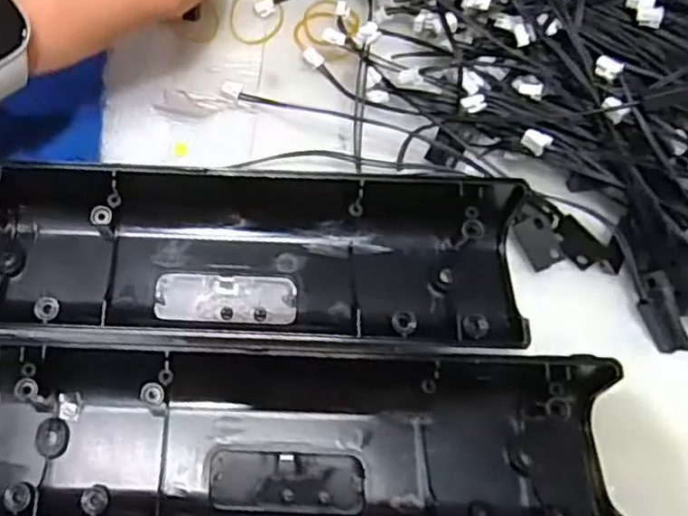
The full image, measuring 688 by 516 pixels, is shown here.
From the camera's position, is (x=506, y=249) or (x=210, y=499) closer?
(x=210, y=499)

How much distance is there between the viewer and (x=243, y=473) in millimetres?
286

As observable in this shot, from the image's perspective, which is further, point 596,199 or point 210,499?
point 596,199

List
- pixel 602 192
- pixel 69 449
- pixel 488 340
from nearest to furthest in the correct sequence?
pixel 69 449 → pixel 488 340 → pixel 602 192

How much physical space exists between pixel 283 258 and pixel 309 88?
89mm

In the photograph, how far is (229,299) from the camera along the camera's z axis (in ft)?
0.998

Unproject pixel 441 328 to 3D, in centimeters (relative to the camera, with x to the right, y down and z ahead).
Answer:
(4.0, 2.9, 30.9)

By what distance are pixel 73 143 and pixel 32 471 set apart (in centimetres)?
14.5

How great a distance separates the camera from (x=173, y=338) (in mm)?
277

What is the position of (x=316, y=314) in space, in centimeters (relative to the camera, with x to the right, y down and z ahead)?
(-1.3, 2.4, 30.6)

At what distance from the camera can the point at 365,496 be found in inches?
11.50

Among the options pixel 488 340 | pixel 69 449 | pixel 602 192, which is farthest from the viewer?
pixel 602 192

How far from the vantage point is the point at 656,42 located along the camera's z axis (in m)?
0.333

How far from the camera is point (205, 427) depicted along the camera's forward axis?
11.32 inches

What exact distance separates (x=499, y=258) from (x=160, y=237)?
15.2cm

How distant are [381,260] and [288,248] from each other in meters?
0.041

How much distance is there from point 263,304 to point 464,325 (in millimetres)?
85

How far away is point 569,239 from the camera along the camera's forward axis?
13.02 inches

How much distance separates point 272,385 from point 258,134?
0.137 metres

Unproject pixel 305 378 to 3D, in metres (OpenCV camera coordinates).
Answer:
(-0.022, 0.064, 0.383)

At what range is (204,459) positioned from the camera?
284 millimetres

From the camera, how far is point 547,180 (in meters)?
0.349

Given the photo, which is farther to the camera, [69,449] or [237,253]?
[237,253]
